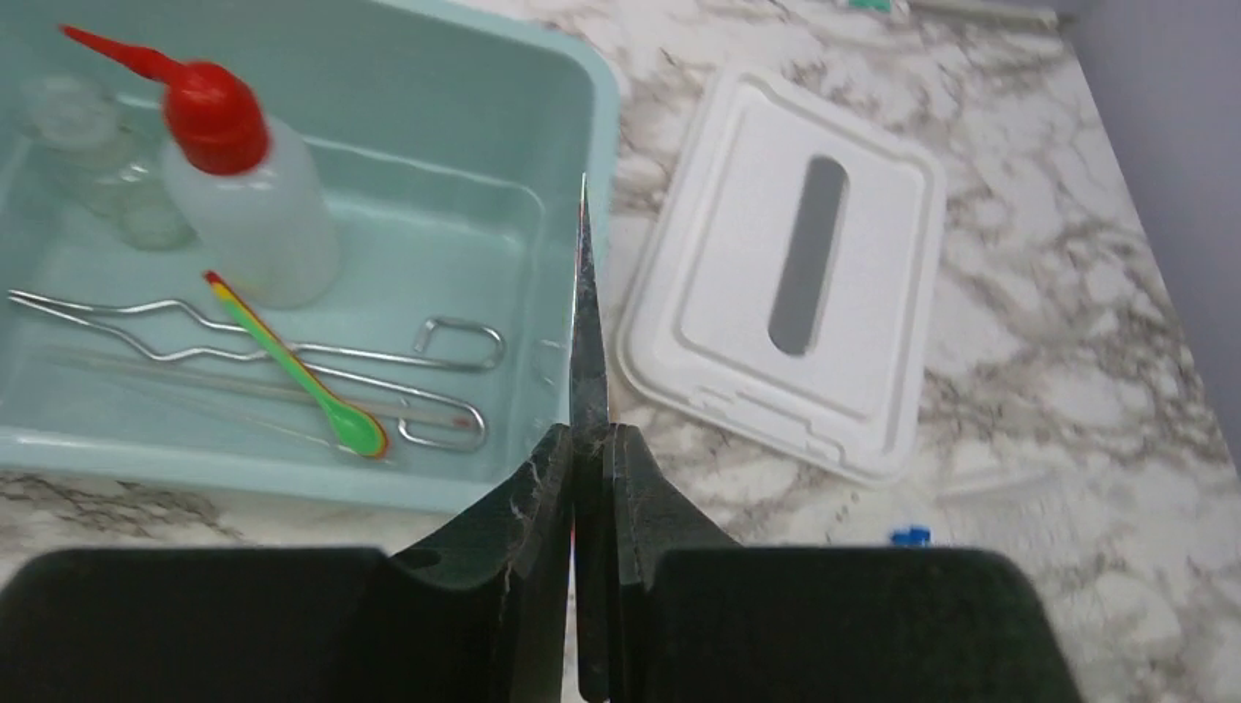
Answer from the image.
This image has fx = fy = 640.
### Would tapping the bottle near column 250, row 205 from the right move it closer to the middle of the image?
no

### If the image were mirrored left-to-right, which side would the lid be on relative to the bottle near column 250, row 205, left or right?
left

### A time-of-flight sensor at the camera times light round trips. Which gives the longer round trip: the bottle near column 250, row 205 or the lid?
the lid

